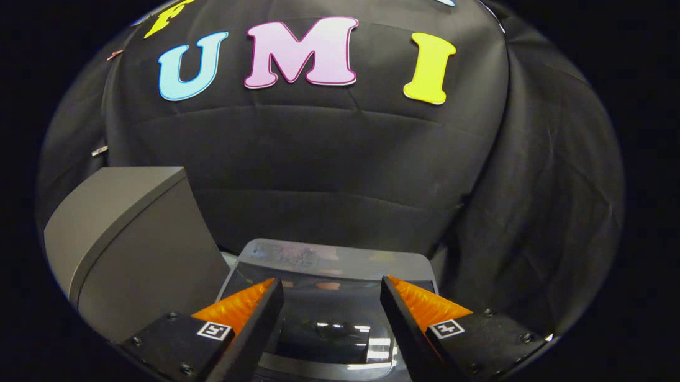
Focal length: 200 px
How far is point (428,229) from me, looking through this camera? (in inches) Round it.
35 inches
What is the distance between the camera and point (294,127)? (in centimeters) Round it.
64 centimeters
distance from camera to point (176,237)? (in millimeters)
225 millimeters
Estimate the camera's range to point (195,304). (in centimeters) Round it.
24 centimeters
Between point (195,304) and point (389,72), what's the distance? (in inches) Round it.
33 inches
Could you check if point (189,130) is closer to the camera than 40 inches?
yes
